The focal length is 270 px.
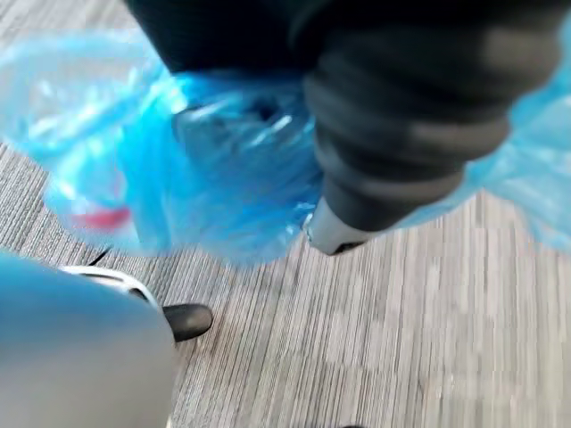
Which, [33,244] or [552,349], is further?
[552,349]

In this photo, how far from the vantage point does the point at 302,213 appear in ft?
0.383

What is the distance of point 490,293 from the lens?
0.859 m

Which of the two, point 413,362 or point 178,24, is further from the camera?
point 413,362

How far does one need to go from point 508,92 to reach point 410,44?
0.86 inches

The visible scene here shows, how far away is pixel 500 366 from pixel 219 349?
82.9 cm

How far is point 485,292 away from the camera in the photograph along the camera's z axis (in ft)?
2.793

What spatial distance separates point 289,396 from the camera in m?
0.565

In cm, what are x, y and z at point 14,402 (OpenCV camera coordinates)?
(-10.9, 7.0, 10.1)

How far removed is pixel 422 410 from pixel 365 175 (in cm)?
82.8

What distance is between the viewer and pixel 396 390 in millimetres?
658

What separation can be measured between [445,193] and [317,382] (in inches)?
24.91

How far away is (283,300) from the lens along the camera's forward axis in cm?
60.4

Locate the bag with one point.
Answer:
(205, 169)

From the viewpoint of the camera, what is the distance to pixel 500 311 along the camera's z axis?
86.0 centimetres

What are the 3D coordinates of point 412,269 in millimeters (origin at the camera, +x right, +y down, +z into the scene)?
(333, 133, 764)

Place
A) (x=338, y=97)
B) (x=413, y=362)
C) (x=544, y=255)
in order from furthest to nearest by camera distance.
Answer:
(x=544, y=255) > (x=413, y=362) > (x=338, y=97)

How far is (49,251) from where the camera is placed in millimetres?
496
